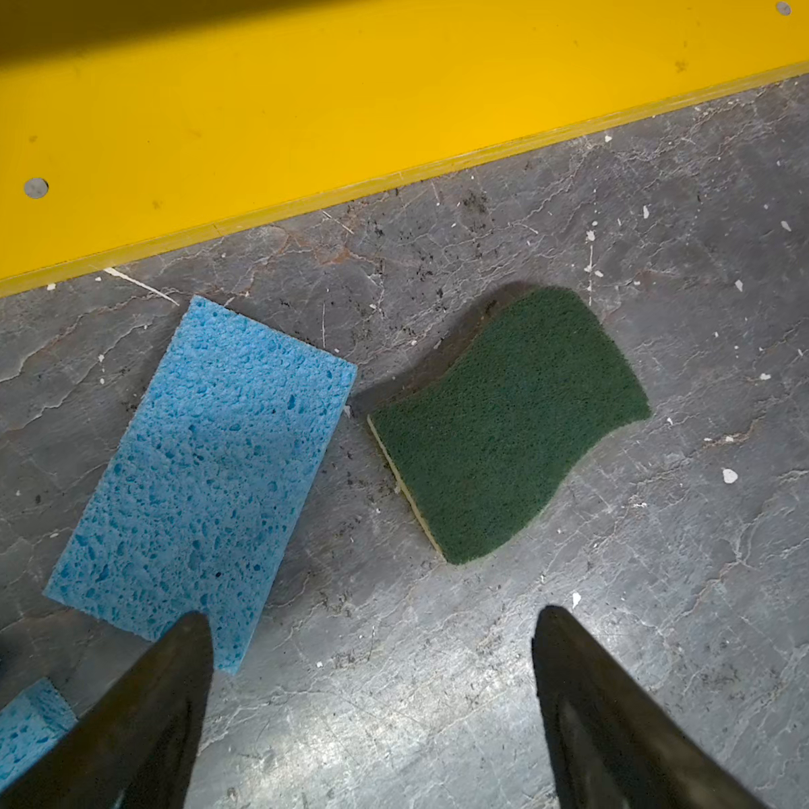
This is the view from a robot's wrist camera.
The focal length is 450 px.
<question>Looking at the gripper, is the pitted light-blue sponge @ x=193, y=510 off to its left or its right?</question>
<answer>left</answer>
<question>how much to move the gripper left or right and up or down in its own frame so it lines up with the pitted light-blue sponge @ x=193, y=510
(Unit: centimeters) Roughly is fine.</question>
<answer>left 7 centimeters, then down 3 centimeters</answer>
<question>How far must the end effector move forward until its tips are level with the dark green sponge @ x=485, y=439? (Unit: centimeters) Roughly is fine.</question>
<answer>9 centimeters</answer>
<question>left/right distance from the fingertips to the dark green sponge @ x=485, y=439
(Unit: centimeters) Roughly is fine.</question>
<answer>right 5 centimeters</answer>
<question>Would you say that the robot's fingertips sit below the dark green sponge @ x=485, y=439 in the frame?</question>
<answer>yes</answer>
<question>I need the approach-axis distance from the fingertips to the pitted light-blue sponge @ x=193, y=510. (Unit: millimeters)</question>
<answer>75 millimeters</answer>
